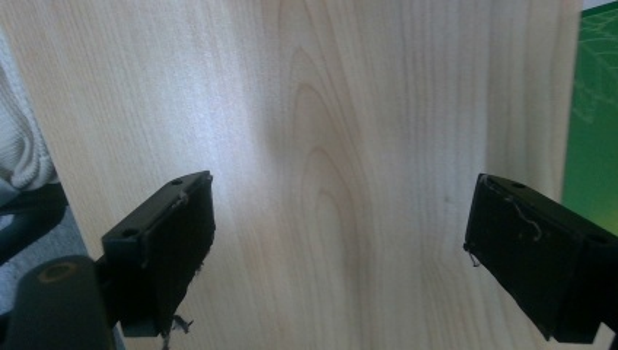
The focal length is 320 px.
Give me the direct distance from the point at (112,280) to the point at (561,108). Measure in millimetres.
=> Roughly 187 millimetres
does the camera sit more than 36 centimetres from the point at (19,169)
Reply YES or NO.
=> NO
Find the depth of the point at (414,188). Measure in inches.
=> Roughly 6.2 inches
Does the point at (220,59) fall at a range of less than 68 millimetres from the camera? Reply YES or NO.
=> NO
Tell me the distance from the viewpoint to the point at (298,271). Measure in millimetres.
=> Roughly 169 millimetres
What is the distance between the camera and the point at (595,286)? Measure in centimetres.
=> Roughly 6.1 centimetres
